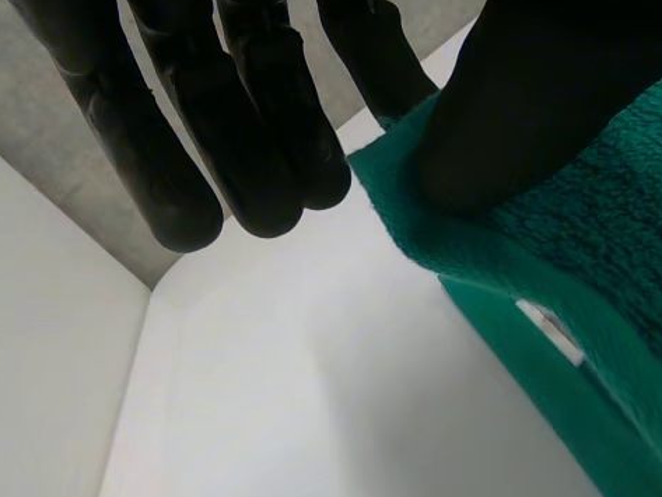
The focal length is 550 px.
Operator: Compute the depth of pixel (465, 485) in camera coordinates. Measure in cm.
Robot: 20.7 centimeters
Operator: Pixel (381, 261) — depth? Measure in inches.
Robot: 14.0 inches
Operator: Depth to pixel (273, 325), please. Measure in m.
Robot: 0.384 meters
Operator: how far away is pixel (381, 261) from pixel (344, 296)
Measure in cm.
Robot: 3.3 centimeters
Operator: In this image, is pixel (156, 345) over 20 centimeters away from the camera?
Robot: yes
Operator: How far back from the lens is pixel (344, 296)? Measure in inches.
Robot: 13.9 inches
